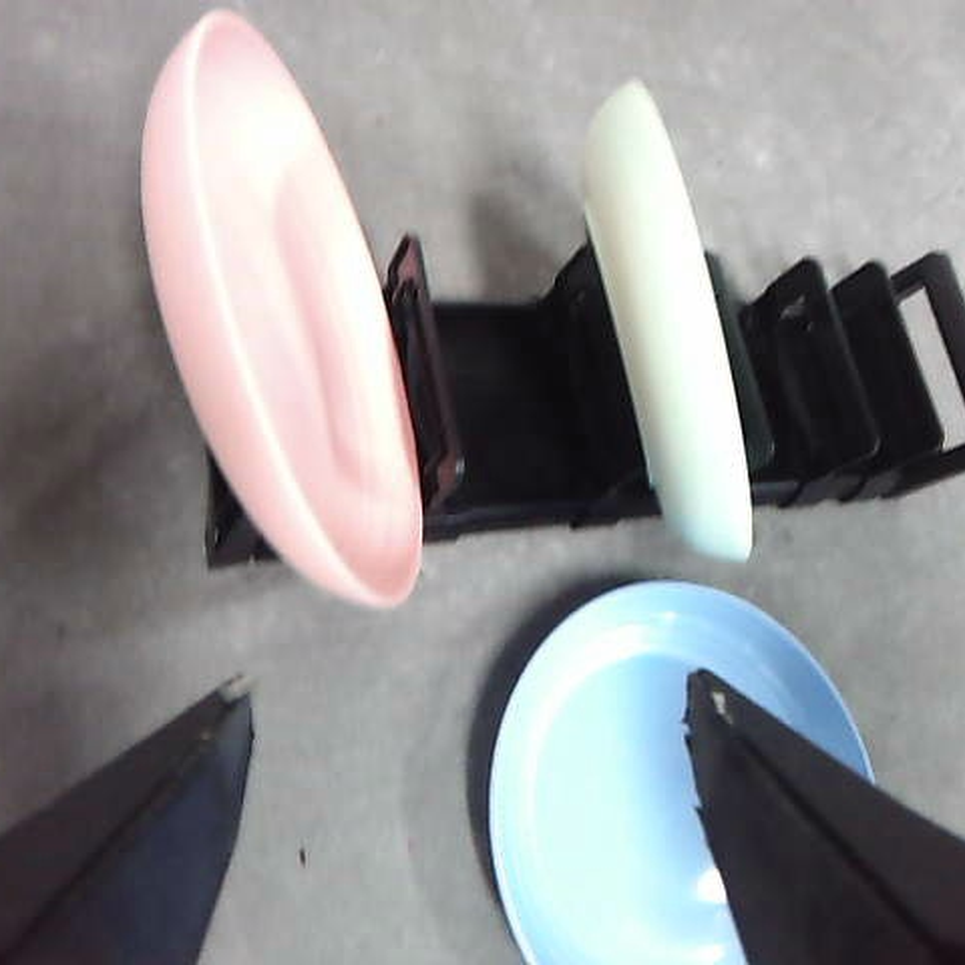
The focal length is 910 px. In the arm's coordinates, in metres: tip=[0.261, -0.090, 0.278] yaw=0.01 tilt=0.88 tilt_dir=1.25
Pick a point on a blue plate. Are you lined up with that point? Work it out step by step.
Blue plate: pixel (618, 787)
Spot straight below the gripper: (220, 850)
Error right in the picture: about 0.165 m
Error up in the picture: about 0.029 m
Picture right, in the arm's axes = (cos(yaw), sin(yaw)) = (cos(0.01), sin(0.01)) = (1.000, 0.010)
Picture up, in the arm's axes = (-sin(yaw), cos(yaw)) = (-0.010, 1.000)
Move = error right * picture right + error up * picture up = 0.165 * (1.000, 0.010) + 0.029 * (-0.010, 1.000) = (0.165, 0.031) m
Goal = tip + move = (0.261, -0.090) + (0.165, 0.031) = (0.426, -0.059) m
Distance to move = sqrt(0.165^2 + 0.031^2) = 0.168 m
Lined up (within 0.02 m)? 0.168 >= 0.02, so no
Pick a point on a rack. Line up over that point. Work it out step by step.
Rack: pixel (497, 403)
Spot straight below the gripper: (220, 850)
Error right in the picture: about 0.103 m
Error up in the picture: about 0.201 m
Picture right, in the arm's axes = (cos(yaw), sin(yaw)) = (cos(0.01), sin(0.01)) = (1.000, 0.010)
Picture up, in the arm's axes = (-sin(yaw), cos(yaw)) = (-0.010, 1.000)
Move = error right * picture right + error up * picture up = 0.103 * (1.000, 0.010) + 0.201 * (-0.010, 1.000) = (0.101, 0.202) m
Goal = tip + move = (0.261, -0.090) + (0.101, 0.202) = (0.362, 0.112) m
Distance to move = sqrt(0.101^2 + 0.202^2) = 0.226 m
Lined up to begin with (within 0.02 m)? 0.226 >= 0.02, so no
